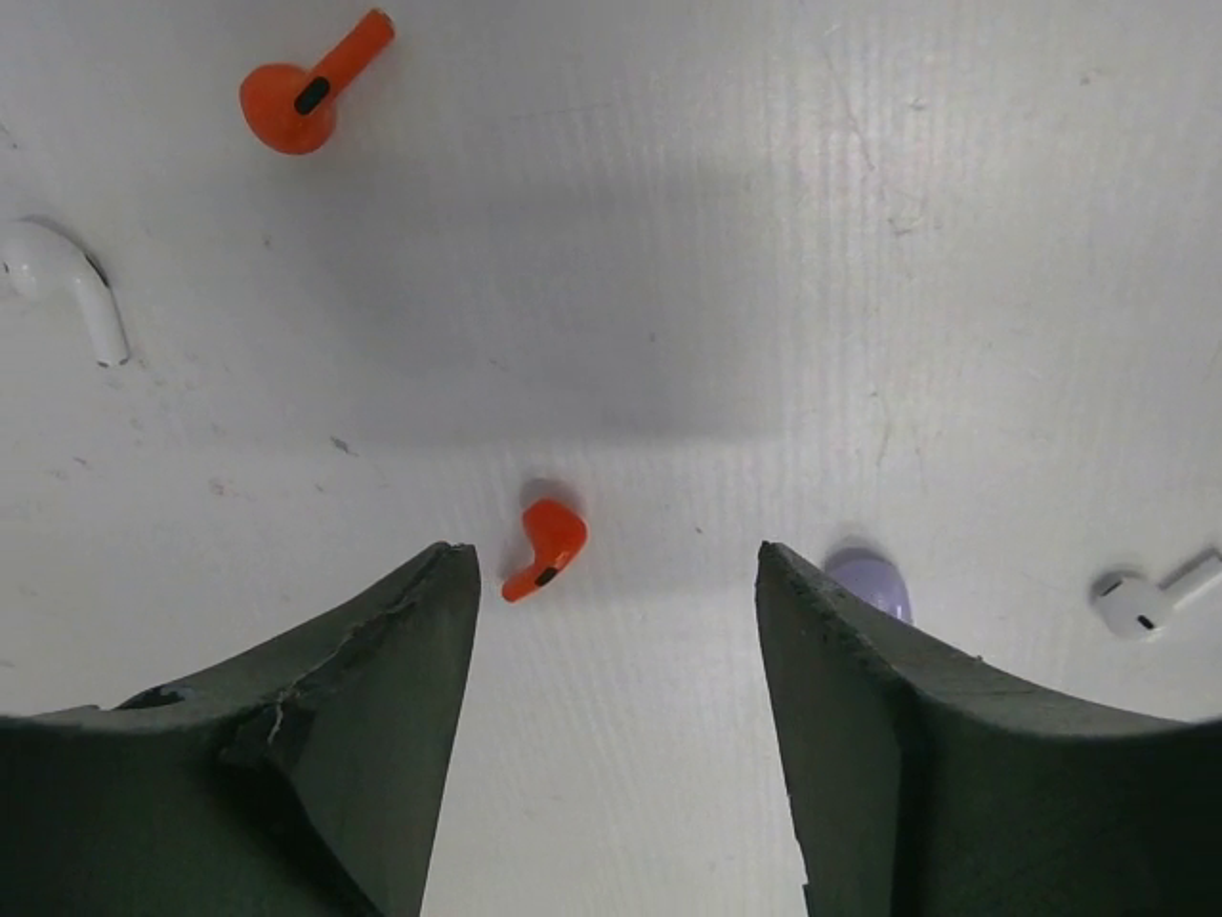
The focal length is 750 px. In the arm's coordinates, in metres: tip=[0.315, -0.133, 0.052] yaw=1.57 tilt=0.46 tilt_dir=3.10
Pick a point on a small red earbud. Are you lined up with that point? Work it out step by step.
Small red earbud: pixel (558, 533)
Where the gripper would land: (611, 480)
Error right in the picture ≈ -0.013 m
Error up in the picture ≈ -0.011 m
Picture right, in the arm's axes = (cos(yaw), sin(yaw)) = (cos(1.57), sin(1.57)) = (0.001, 1.000)
Picture up, in the arm's axes = (-sin(yaw), cos(yaw)) = (-1.000, 0.001)
Move = error right × picture right + error up × picture up = -0.013 × (0.001, 1.000) + (-0.011) × (-1.000, 0.001) = (0.011, -0.013) m
Target = tip + move = (0.315, -0.133) + (0.011, -0.013) = (0.326, -0.146) m
Distance to move = √(0.011² + (-0.013)²) = 0.017 m
Lined up (within 0.02 m)? 0.017 < 0.02, so yes
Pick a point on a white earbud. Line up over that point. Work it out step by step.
White earbud: pixel (44, 262)
Where the gripper would land: (611, 480)
Error right in the picture ≈ -0.120 m
Error up in the picture ≈ 0.053 m
Picture right, in the arm's axes = (cos(yaw), sin(yaw)) = (cos(1.57), sin(1.57)) = (0.001, 1.000)
Picture up, in the arm's axes = (-sin(yaw), cos(yaw)) = (-1.000, 0.001)
Move = error right × picture right + error up × picture up = -0.120 × (0.001, 1.000) + 0.053 × (-1.000, 0.001) = (-0.053, -0.120) m
Target = tip + move = (0.315, -0.133) + (-0.053, -0.120) = (0.262, -0.253) m
Distance to move = √((-0.053)² + (-0.120)²) = 0.131 m
Lined up already (within 0.02 m)? 0.131 ≥ 0.02, so no
